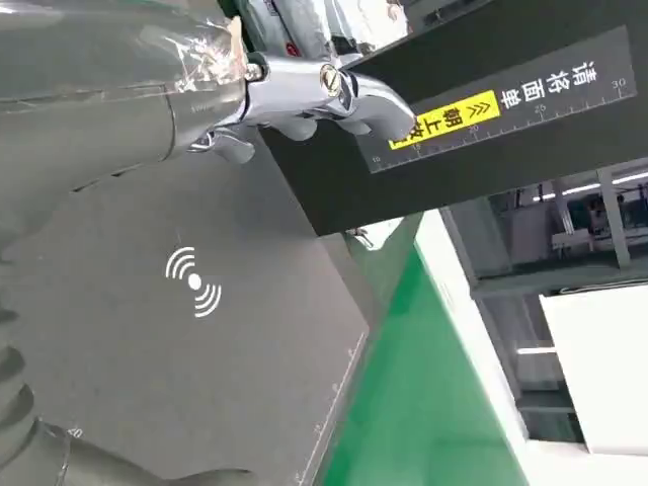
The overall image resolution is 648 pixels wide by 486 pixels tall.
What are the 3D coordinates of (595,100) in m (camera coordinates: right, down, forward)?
(0.188, -0.098, 0.312)

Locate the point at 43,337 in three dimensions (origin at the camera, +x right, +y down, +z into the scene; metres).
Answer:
(-0.147, 0.050, 0.222)

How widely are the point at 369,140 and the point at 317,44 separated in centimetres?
12.6

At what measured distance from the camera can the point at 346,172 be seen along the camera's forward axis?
0.408m

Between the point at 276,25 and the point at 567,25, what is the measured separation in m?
0.252

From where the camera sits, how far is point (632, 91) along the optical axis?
0.990ft

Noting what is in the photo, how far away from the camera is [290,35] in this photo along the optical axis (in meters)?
0.433

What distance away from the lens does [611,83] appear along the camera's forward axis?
303 mm

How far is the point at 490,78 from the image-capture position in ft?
1.074

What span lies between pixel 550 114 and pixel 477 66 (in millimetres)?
64

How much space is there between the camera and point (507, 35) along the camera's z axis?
12.15 inches

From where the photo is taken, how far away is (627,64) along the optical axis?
11.59 inches

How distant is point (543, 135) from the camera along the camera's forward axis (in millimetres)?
336

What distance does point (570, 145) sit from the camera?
333 millimetres

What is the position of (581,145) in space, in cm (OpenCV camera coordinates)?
(18.9, -7.2, 33.0)

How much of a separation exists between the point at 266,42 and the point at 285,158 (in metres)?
0.111
